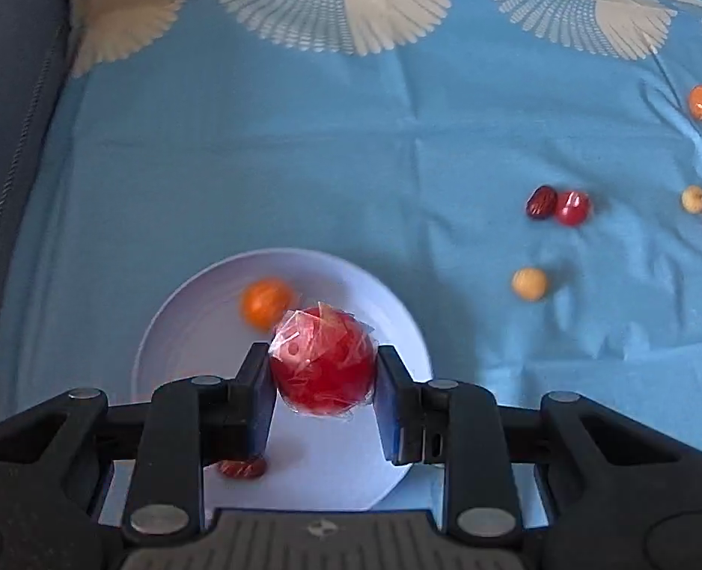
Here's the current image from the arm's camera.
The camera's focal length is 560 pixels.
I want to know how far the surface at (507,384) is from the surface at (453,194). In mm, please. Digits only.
170
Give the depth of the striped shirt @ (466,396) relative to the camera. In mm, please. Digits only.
Not found.
